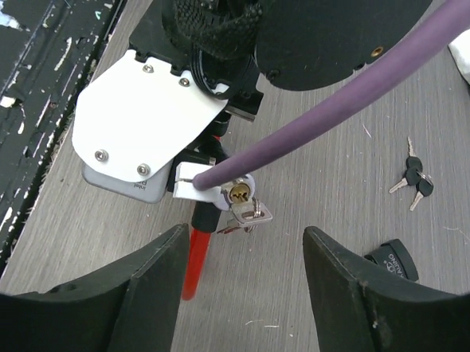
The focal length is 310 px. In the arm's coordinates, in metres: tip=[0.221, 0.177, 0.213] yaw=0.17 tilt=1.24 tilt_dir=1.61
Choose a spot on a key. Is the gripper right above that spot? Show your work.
Key: pixel (424, 186)
Where the gripper would land: (243, 232)
Gap right in the picture ~ 0.348 m
Gap up in the picture ~ 0.132 m
Picture right, in the arm's axes = (cos(yaw), sin(yaw)) = (cos(0.17), sin(0.17)) = (0.986, 0.169)
Picture up, in the arm's axes = (-sin(yaw), cos(yaw)) = (-0.169, 0.986)
Move = gap right * picture right + gap up * picture up = 0.348 * (0.986, 0.169) + 0.132 * (-0.169, 0.986) = (0.321, 0.189) m
Target = tip + move = (0.221, 0.177) + (0.321, 0.189) = (0.542, 0.366) m
Length of the move = sqrt(0.321**2 + 0.189**2) = 0.373 m
Lined up (within 0.02 m)? 0.373 >= 0.02, so no
